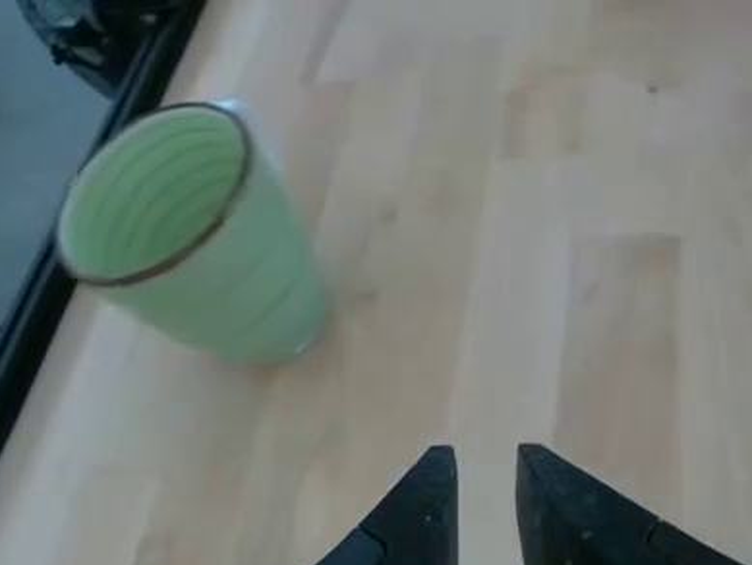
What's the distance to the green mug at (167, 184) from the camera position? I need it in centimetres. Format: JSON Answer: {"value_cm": 27.8}
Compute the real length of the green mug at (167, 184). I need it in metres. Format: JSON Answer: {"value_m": 0.113}
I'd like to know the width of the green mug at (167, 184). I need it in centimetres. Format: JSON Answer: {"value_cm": 7.6}
